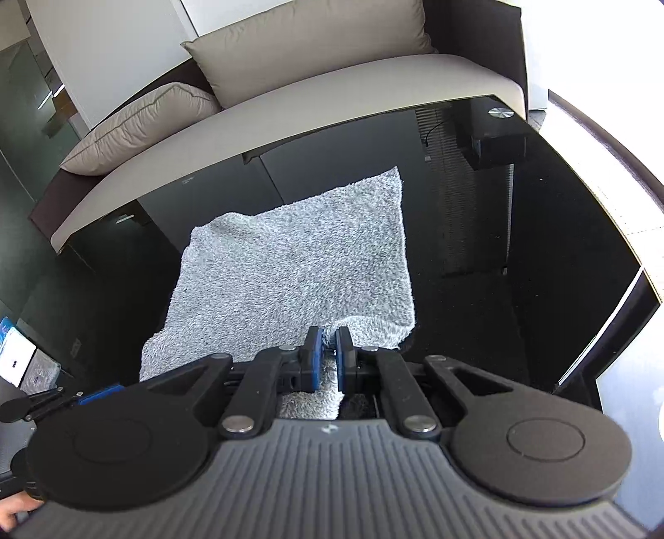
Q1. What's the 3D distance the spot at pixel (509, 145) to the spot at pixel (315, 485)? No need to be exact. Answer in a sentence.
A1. Taking depth into account, the spot at pixel (509, 145) and the spot at pixel (315, 485) are 39 cm apart.

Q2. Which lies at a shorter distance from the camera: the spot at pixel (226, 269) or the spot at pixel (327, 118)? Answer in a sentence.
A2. Of the spot at pixel (226, 269) and the spot at pixel (327, 118), the one in front from the camera's view is the spot at pixel (226, 269).

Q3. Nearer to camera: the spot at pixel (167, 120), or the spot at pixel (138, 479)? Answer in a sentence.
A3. Looking at the spot at pixel (167, 120) and the spot at pixel (138, 479), what sits nearer the lens is the spot at pixel (138, 479).

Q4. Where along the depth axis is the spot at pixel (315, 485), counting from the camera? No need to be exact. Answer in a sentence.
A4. The distance from the camera to the spot at pixel (315, 485) is 4 cm.

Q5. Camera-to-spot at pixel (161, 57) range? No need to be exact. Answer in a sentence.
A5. The spot at pixel (161, 57) lies at roughly 120 cm from the camera.

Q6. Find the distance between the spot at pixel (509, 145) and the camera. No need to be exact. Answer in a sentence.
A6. The spot at pixel (509, 145) appears at a camera distance of 31 cm.

